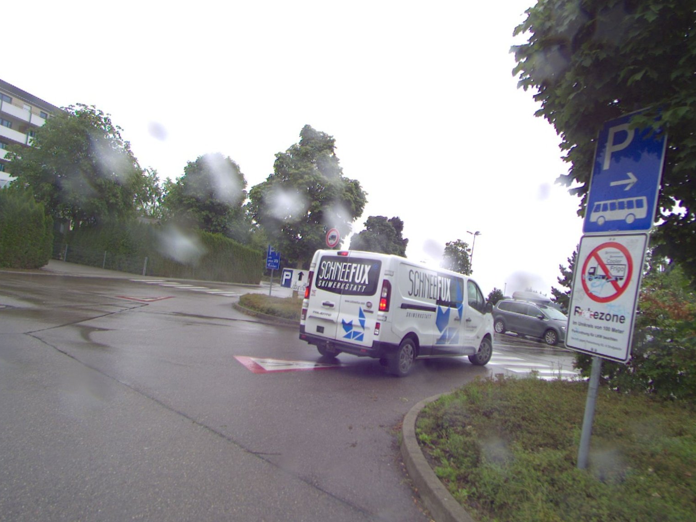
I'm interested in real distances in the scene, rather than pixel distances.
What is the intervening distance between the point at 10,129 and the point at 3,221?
185 ft

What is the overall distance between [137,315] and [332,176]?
312 inches

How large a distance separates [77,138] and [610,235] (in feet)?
86.3

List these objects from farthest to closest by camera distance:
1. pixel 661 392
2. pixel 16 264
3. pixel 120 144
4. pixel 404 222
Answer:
pixel 404 222 > pixel 120 144 > pixel 16 264 > pixel 661 392

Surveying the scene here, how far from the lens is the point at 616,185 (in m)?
3.39

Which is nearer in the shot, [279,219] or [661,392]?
[661,392]

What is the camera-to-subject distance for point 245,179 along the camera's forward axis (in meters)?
44.0

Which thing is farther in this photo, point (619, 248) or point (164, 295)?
point (164, 295)

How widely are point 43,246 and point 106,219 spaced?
6.82 meters

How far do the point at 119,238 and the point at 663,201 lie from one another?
88.4 feet

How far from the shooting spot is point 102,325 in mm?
8918

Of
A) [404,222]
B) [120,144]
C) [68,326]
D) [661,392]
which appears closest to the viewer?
[661,392]

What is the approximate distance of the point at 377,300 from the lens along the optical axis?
6.99m

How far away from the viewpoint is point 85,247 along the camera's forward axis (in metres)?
25.9

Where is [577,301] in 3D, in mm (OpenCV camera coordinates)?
(1850, 315, 3555)

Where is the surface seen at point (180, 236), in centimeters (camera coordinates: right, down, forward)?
(-1033, -143, 2802)

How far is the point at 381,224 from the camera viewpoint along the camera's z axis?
36943 mm

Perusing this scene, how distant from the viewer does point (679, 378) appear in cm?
648

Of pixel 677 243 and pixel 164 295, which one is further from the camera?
pixel 164 295

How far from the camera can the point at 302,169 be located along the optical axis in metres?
15.2

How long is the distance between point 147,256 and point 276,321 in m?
14.8

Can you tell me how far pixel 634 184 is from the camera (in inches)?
128

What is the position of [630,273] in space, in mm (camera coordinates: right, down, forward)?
(2018, 84, 3142)
